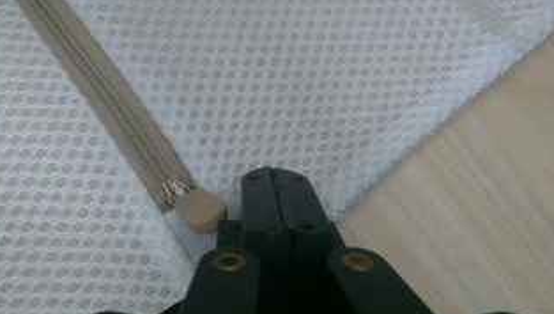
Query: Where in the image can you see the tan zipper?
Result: (103, 98)
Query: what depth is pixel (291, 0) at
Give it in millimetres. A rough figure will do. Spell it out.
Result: one hundred twenty-nine millimetres
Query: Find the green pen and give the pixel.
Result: not in this picture
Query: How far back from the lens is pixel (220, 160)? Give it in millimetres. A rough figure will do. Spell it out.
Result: one hundred thirteen millimetres
